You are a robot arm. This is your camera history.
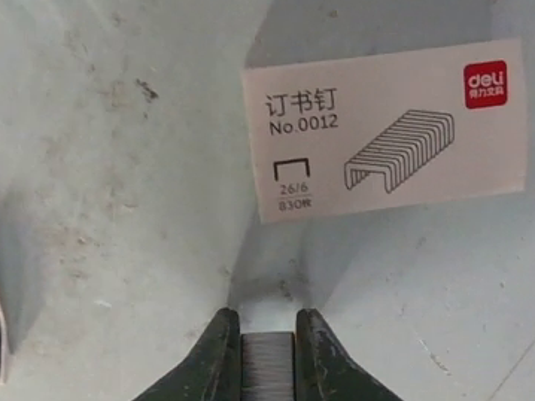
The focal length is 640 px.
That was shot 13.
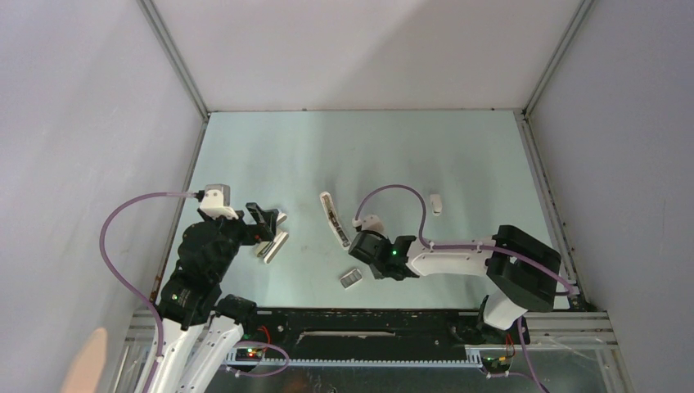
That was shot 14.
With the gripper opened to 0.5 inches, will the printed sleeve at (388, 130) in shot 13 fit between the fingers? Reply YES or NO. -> NO
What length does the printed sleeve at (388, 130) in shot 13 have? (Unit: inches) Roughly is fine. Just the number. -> 2
